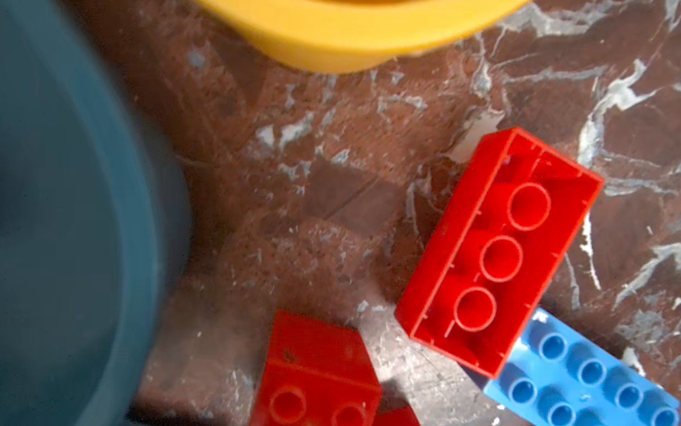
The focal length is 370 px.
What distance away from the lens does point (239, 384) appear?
0.421 feet

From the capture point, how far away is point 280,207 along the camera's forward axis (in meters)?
0.12

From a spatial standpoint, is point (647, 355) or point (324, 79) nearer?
point (324, 79)

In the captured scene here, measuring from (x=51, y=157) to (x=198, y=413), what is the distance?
0.09 m

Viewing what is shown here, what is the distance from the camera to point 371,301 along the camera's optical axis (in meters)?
0.13

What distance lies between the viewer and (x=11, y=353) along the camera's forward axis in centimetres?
11.4

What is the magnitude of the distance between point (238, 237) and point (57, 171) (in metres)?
0.06

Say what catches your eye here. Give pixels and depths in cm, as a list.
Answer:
- small red brick [311, 409]: 9.2 cm

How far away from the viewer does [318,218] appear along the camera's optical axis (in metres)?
0.13

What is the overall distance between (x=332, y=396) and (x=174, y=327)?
6.5 centimetres

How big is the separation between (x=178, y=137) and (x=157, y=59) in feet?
0.07

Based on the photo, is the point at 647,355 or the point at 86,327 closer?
the point at 86,327

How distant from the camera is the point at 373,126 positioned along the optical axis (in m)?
0.13

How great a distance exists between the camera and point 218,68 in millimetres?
119

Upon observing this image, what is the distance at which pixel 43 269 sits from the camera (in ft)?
0.37

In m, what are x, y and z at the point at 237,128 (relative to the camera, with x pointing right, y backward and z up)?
(-0.034, -0.121, 0.025)

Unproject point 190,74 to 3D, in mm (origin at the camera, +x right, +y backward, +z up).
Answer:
(-47, -118, 40)
